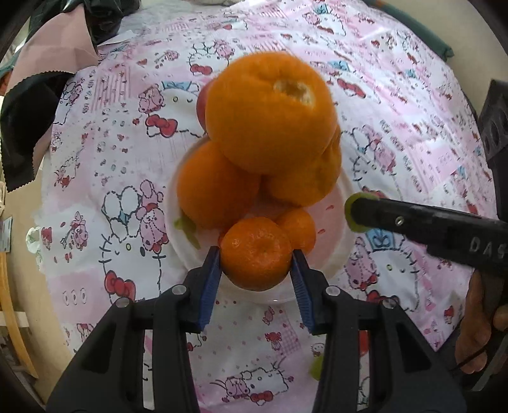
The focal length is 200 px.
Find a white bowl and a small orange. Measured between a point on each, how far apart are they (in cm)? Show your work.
White bowl: at (330, 253), depth ≈ 17.8 cm
Small orange: at (256, 251), depth ≈ 10.1 cm
Offset in the image plane ≈ 7.7 cm
Depth offset = 17.8 - 10.1 = 7.7 cm
Straight-line distance = √(offset in the image plane² + depth offset²) = √(7.7² + 7.7²) = 10.9 cm
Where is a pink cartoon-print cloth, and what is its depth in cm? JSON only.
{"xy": [126, 121], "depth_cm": 22.0}
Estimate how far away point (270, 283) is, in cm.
10.3
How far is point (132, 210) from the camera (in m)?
0.183
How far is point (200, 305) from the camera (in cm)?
7.0
